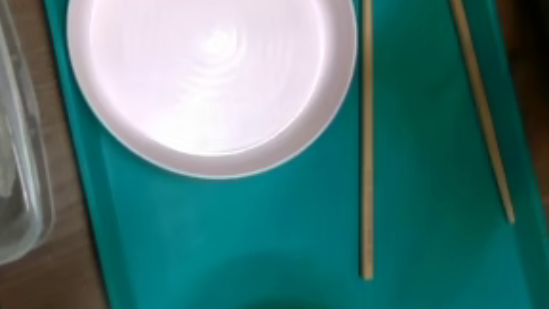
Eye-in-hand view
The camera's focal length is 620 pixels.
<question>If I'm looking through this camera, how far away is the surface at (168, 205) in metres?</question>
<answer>0.395</answer>
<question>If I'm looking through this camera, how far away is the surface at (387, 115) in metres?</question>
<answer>0.447</answer>
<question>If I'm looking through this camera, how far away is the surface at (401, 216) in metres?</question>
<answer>0.446</answer>
